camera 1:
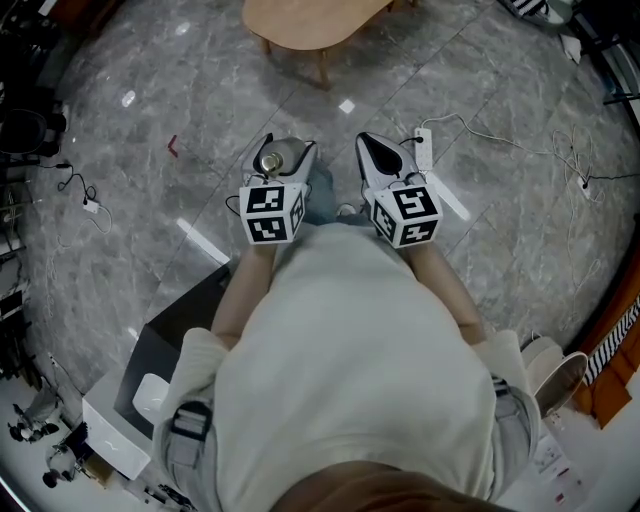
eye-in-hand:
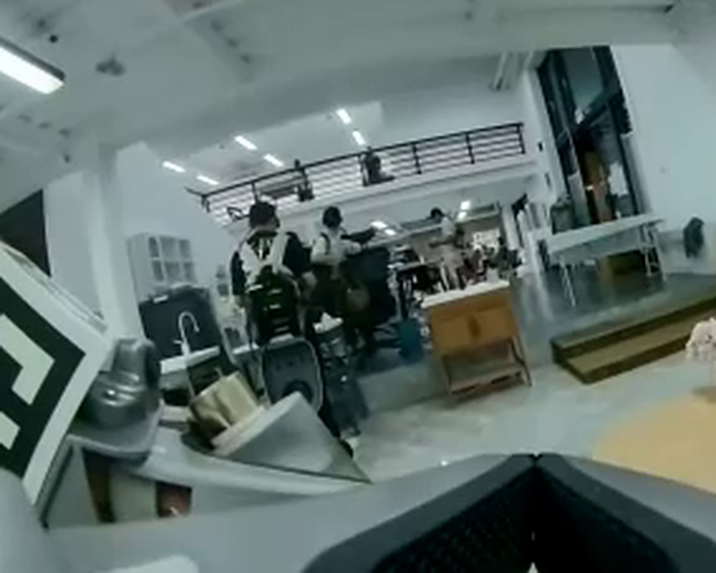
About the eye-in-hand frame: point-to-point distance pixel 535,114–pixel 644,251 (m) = 2.16
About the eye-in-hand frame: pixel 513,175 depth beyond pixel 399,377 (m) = 1.41
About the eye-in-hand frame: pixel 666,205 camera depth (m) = 2.95
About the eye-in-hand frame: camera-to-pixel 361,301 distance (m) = 3.47
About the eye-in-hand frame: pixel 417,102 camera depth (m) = 4.50
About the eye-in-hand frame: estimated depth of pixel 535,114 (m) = 4.03
